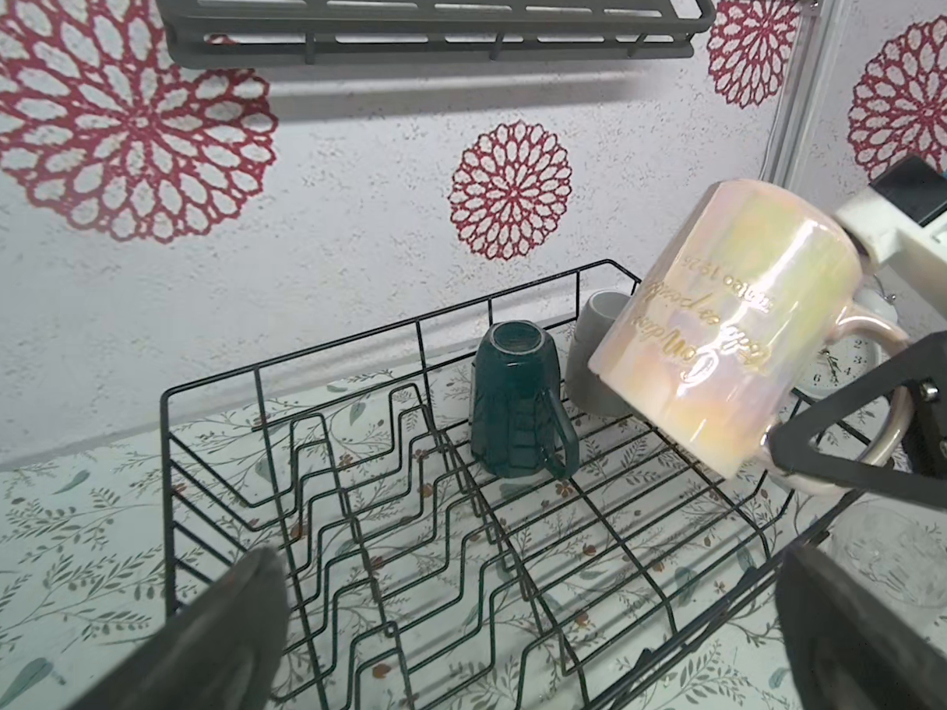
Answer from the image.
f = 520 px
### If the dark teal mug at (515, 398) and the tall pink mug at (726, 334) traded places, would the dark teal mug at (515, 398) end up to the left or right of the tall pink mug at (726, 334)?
right

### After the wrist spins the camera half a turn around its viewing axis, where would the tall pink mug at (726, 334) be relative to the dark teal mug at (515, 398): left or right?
left

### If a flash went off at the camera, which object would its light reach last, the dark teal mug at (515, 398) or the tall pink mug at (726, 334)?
the dark teal mug

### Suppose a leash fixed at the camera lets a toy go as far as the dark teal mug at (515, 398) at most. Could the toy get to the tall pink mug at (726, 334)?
yes

